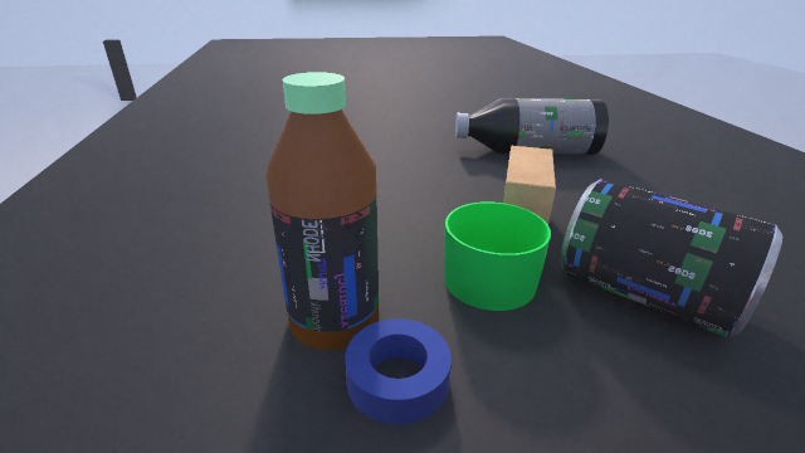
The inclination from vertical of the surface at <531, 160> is 90 deg.
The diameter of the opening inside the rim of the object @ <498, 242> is 6.8 centimetres.
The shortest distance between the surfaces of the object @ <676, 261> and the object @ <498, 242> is 1.0 centimetres.
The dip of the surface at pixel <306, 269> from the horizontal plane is 90 deg.
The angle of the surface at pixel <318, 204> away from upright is 0 deg.
